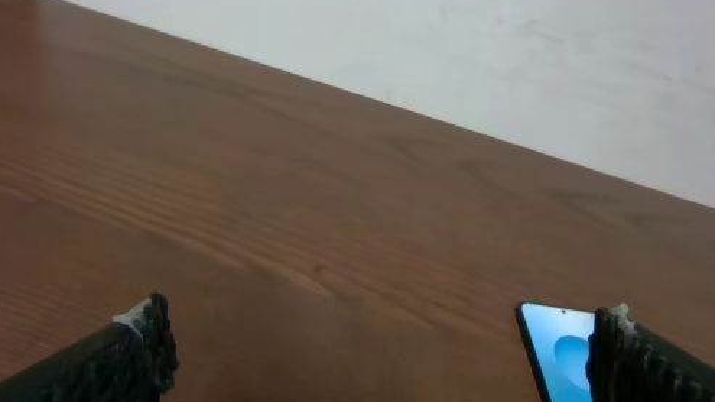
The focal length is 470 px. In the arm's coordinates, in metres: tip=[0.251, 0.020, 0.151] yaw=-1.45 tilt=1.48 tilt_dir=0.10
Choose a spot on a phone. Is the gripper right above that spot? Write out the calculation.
Phone: at (558, 327)
Spot straight below the gripper: below the picture
Offset right in the picture ≈ 0.172 m
Offset up in the picture ≈ 0.170 m
Picture right, in the arm's axes = (cos(yaw), sin(yaw)) = (cos(-1.45), sin(-1.45)) = (0.121, -0.993)
Picture up, in the arm's axes = (-sin(yaw), cos(yaw)) = (0.993, 0.121)
Move = offset right × picture right + offset up × picture up = 0.172 × (0.121, -0.993) + 0.170 × (0.993, 0.121) = (0.190, -0.150) m
Target = tip + move = (0.251, 0.020) + (0.190, -0.150) = (0.441, -0.130) m
Distance to move = √(0.190² + (-0.150)²) = 0.242 m
Lined up (within 0.02 m)? 0.242 ≥ 0.02, so no
